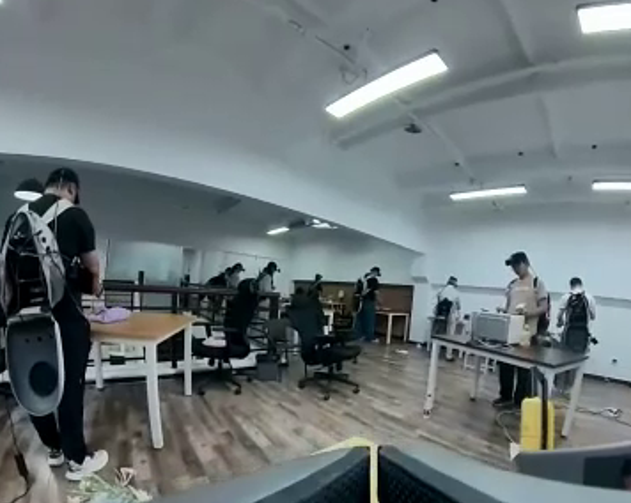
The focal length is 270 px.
### Calculate the distance from the surface at (192, 107) to the surface at (445, 195).
Options: 4.56m | 2.67m
4.56m

### What's the as-the-crow-flies distance from the surface at (286, 176) to the surface at (426, 374)?
Options: 5.10m | 12.45m | 7.97m | 3.26m
3.26m

### Please estimate how far the surface at (318, 87) lies from the surface at (247, 464).
Options: 3.77m | 7.33m
3.77m

### The surface at (192, 107) is how far from the camera?
Options: 11.42m | 1.42m | 5.70m | 2.84m
2.84m

### Range to the surface at (286, 176)?
Options: 2.21m | 0.85m | 1.37m | 3.57m
3.57m

